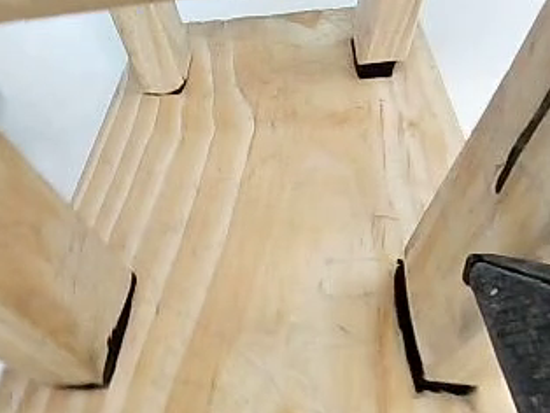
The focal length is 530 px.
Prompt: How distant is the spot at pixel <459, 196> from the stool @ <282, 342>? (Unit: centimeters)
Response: 6.5 centimeters

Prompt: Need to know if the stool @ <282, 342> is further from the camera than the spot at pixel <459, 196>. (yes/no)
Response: yes

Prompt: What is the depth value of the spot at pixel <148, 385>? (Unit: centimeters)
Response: 14.9 centimeters

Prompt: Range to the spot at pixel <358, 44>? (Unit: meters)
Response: 0.261 meters

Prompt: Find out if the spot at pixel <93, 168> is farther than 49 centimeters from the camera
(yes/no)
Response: no

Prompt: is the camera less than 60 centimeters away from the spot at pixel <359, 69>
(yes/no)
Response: yes

